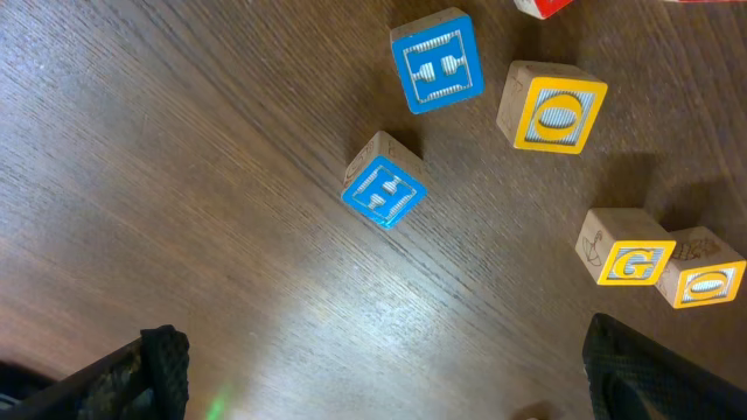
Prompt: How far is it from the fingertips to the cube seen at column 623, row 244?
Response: Around 15.6 cm, I'd say.

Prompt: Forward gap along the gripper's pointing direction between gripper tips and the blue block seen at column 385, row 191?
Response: About 9.0 cm.

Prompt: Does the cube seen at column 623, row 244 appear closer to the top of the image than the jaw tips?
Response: Yes.

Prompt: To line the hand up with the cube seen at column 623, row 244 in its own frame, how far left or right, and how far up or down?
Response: Go 12.5 cm right and 2.5 cm down.

